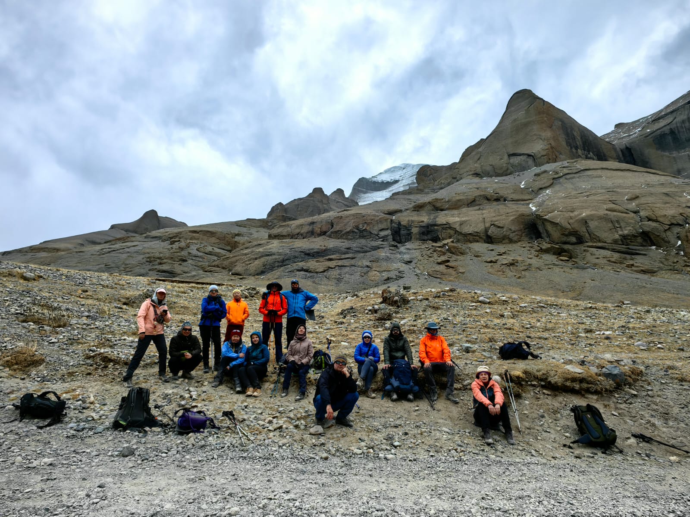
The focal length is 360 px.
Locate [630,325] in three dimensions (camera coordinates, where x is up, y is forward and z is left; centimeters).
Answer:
(-255, 1377, -1088)

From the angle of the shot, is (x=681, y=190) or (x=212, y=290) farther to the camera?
(x=681, y=190)

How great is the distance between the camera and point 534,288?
2769 centimetres

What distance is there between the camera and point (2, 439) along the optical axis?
5328mm

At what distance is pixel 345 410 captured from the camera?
6848 millimetres

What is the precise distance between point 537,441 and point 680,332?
1006 cm

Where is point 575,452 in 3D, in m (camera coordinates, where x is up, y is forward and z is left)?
(-3.34, 6.23, -3.96)

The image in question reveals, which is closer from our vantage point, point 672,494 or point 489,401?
point 672,494

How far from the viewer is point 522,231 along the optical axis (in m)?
41.1

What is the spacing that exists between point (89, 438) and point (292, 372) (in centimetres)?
386

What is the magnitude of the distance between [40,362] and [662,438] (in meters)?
13.3

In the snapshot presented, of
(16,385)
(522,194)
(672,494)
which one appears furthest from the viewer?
(522,194)

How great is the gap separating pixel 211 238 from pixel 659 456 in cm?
7438

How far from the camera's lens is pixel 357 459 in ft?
18.7

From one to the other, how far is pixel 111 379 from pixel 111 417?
2.10m

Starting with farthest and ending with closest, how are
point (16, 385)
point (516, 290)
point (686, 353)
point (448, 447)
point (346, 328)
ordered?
point (516, 290) → point (346, 328) → point (686, 353) → point (16, 385) → point (448, 447)

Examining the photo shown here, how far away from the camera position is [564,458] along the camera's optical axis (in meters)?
6.06

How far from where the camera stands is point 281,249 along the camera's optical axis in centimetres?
4531

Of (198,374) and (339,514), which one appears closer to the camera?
(339,514)

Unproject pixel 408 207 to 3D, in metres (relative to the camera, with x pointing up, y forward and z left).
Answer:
(8.68, 61.44, -10.80)

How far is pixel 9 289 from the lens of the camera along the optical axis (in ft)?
44.6

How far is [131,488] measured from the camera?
428 centimetres

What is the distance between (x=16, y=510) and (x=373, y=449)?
4.55 meters
